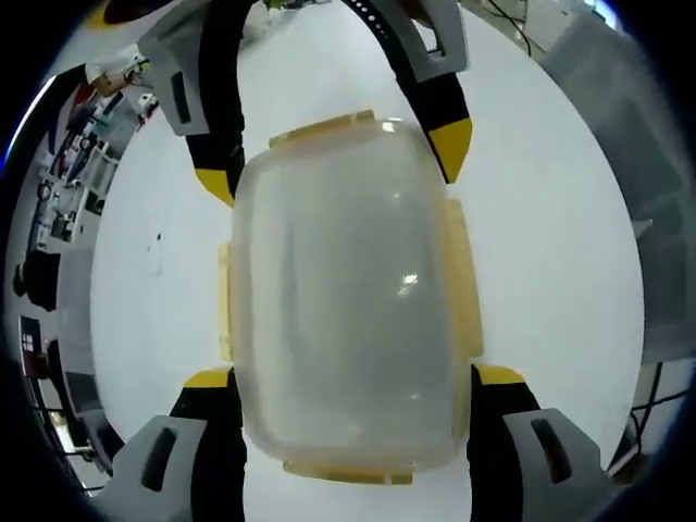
Depth check: is pixel (331, 114) in front of pixel (527, 355) from the camera's point of view? True or false? -> false
Between pixel (313, 136) and pixel (458, 188), which is nearer the lens? -> That would be pixel (313, 136).
What is the distance between the camera and pixel (218, 289)? A rough figure will do. -> I'd say 8in.
How far is pixel (518, 114) from me, looking through this camera? A rough figure will do. -> About 6in from the camera.
